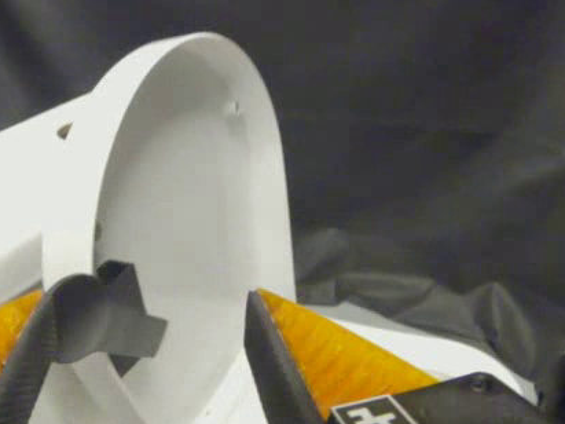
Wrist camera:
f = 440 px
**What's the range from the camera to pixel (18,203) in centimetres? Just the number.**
23

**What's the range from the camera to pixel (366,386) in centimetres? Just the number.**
11

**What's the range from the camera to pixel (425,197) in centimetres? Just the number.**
103

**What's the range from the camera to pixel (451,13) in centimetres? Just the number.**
75

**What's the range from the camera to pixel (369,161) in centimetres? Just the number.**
101

